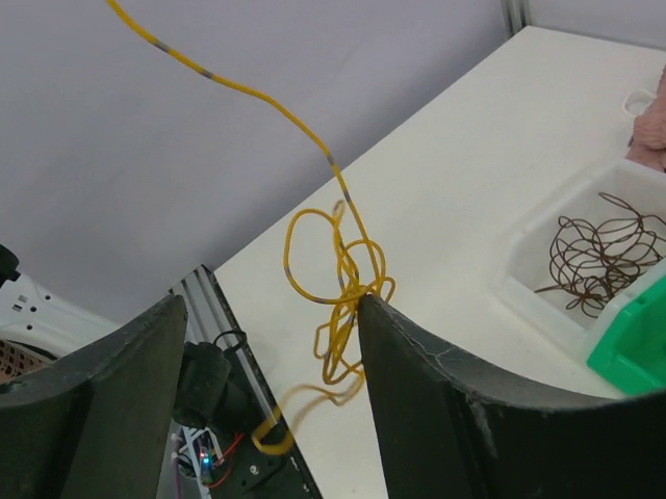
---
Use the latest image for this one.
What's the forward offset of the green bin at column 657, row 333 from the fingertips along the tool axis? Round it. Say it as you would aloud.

Twelve centimetres

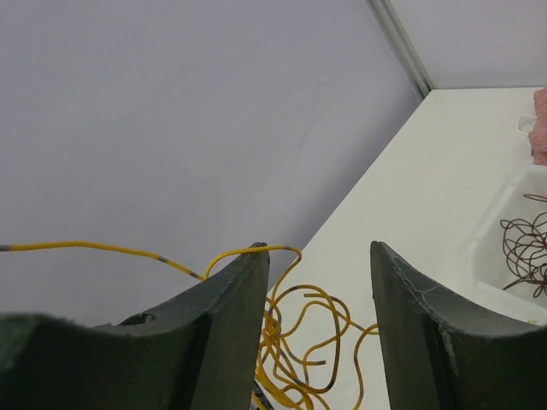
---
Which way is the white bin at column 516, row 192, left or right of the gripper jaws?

Right

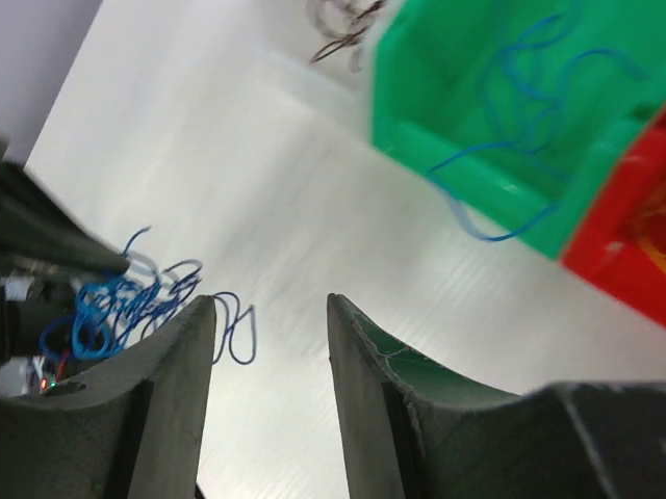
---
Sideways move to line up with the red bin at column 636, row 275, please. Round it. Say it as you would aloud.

Fifteen centimetres right

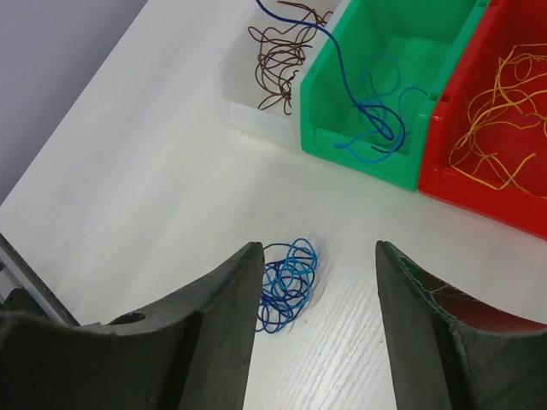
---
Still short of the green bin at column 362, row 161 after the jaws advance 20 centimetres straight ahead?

No

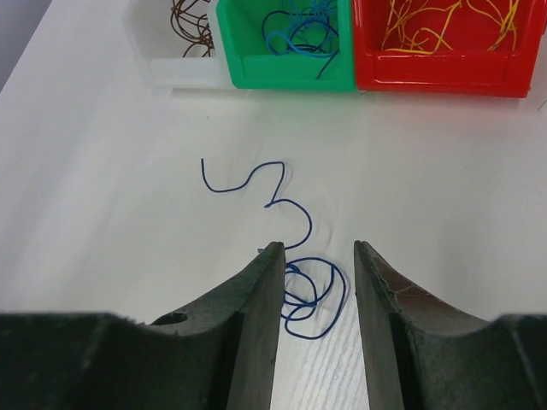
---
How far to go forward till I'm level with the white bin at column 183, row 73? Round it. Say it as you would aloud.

Twenty-five centimetres

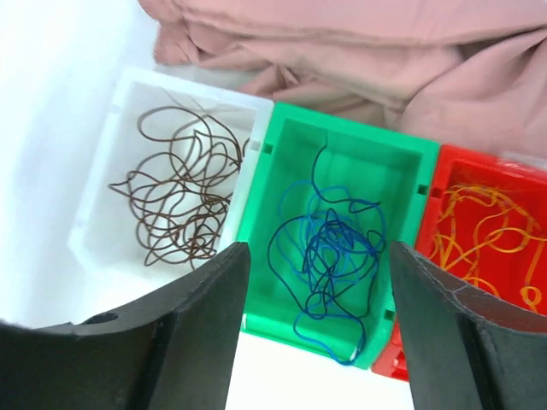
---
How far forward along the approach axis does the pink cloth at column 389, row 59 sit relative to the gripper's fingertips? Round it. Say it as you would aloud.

Nineteen centimetres

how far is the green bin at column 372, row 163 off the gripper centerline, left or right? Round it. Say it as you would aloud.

Five centimetres right

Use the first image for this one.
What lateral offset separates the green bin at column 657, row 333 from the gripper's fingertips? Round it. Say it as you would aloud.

Thirty-six centimetres right

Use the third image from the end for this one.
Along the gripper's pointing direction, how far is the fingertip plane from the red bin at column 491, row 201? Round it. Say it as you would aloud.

Nine centimetres

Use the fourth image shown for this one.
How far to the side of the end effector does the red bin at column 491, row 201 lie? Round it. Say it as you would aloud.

Twelve centimetres right

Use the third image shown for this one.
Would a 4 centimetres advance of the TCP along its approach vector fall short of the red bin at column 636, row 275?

No

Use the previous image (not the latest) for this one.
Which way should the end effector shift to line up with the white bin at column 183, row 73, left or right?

Left

